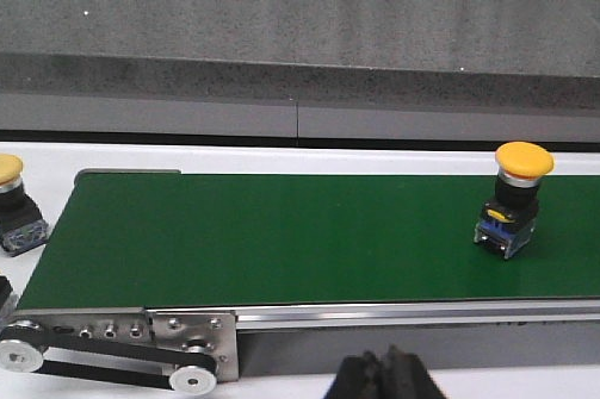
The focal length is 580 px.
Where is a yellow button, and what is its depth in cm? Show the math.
Position in the image: (523, 160)
Endpoints: (496, 160), (552, 160)
Apparent span = 552 - 496 = 56 px
True span ≈ 3.8 cm
Distance = focal length × true span / apparent span = 580 × 3.8 / 56 = 39.4 cm
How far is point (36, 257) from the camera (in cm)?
48.4
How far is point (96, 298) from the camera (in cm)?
36.0
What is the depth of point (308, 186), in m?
0.471
